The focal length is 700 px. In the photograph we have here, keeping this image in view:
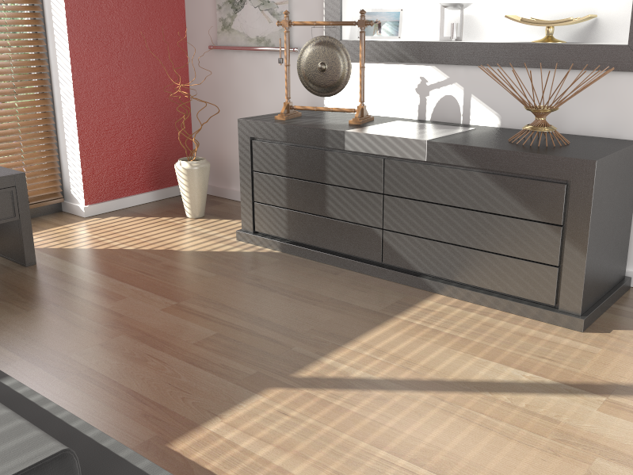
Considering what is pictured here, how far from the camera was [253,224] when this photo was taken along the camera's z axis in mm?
3452

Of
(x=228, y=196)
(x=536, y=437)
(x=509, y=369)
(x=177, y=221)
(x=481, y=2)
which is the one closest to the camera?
(x=536, y=437)

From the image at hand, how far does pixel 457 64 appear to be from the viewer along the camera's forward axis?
314 cm

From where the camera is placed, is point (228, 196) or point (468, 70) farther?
point (228, 196)

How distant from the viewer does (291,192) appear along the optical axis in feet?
10.6

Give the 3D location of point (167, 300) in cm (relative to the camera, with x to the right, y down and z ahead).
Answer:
(-58, 25, 277)

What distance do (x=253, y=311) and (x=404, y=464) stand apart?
106 centimetres

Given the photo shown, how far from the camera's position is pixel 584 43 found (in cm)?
289

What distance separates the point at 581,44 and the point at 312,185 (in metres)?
1.26

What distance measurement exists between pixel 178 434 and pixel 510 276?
1365 millimetres

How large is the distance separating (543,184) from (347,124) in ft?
3.28

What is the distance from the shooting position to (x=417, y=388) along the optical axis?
210 centimetres

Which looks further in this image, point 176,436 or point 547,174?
point 547,174

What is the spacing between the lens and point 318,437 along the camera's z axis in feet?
6.10

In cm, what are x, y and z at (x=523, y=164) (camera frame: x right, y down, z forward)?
(73, -26, 247)

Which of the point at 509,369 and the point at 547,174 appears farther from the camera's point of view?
the point at 547,174

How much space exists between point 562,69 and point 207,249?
1.79 m

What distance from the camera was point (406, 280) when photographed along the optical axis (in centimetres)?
290

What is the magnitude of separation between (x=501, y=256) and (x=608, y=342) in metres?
0.48

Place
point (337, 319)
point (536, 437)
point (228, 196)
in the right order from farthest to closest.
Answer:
point (228, 196) > point (337, 319) > point (536, 437)

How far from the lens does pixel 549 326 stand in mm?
2510

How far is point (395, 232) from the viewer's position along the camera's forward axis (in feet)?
9.53

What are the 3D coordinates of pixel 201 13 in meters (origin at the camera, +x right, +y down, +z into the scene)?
(-0.68, -1.32, 4.14)
